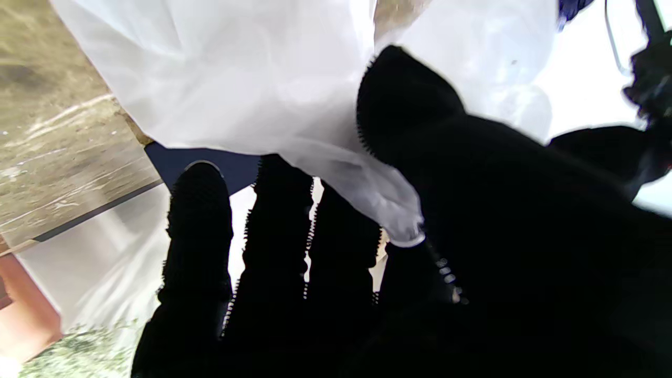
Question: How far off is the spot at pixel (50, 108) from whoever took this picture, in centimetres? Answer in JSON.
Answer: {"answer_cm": 12.6}

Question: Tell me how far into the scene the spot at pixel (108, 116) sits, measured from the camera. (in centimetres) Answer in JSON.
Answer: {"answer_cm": 16.4}

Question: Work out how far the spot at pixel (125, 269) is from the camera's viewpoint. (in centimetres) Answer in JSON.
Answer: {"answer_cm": 51.1}

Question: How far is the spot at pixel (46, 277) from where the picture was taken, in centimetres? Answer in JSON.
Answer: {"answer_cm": 45.0}

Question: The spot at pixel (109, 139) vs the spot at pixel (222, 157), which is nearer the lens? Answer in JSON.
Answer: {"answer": "spot at pixel (109, 139)"}

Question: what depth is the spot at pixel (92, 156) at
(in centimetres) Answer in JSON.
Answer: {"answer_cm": 20.9}

